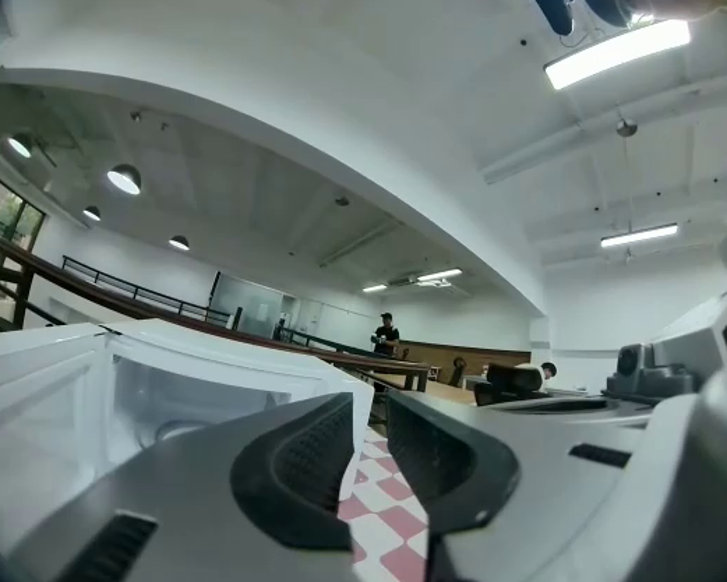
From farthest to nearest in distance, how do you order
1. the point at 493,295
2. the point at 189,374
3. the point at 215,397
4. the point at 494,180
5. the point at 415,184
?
the point at 493,295 > the point at 494,180 > the point at 415,184 > the point at 215,397 > the point at 189,374

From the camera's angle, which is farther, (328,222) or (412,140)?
(328,222)

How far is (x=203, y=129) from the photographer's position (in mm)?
2369

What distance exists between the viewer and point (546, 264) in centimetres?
345.4

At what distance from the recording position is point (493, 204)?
245.4 centimetres

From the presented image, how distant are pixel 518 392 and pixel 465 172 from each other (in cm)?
233.6

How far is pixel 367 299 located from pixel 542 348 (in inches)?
192.32

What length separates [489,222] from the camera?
231.1 cm

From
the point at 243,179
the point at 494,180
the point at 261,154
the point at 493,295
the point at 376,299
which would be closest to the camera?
the point at 494,180

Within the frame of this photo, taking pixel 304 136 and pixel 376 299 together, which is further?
pixel 376 299

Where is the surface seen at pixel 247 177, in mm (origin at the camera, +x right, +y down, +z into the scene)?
(-2273, -2207, 3539)

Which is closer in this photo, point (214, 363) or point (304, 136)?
point (214, 363)

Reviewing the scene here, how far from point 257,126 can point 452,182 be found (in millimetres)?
1855

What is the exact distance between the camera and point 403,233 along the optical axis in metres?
4.235

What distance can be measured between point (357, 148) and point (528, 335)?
4620 millimetres

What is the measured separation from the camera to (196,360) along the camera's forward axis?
0.238 meters

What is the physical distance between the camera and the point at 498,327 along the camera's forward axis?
13.818ft

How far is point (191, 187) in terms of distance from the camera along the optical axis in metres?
3.812

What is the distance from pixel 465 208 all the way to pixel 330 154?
1.537m

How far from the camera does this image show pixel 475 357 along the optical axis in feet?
14.576

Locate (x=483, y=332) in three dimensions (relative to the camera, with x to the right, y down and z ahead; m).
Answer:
(2.763, 0.976, 4.437)

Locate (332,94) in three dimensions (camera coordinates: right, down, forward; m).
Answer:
(-0.247, -1.548, 1.287)

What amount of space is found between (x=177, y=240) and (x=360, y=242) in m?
4.399
